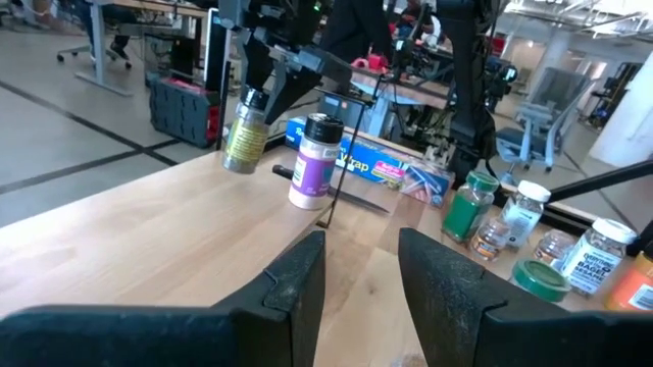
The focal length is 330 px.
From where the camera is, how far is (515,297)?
0.203 ft

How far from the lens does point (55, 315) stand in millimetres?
35

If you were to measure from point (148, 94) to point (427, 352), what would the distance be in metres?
3.601

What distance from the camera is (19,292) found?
0.224m

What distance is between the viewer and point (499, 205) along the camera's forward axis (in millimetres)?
682

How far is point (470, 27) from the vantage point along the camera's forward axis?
0.481 meters

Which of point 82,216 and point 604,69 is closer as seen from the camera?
point 82,216

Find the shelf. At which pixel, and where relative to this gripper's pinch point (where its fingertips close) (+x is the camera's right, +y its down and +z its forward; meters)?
(153, 220), offset (-0.182, 0.014, 0.213)

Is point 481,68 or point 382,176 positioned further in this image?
point 382,176

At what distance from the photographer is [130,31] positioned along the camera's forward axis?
3.085 metres

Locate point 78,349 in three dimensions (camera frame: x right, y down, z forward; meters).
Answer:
(-0.027, 0.018, 0.036)

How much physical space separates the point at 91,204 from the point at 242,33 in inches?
9.31

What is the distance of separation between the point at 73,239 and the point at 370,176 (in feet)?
1.552

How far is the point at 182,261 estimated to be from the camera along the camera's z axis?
0.929 feet

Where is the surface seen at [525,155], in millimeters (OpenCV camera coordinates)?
(1385, -220, 2306)

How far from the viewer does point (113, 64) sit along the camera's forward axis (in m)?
3.616

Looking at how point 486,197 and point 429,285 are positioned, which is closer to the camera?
point 429,285

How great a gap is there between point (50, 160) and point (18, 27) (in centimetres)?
350.0
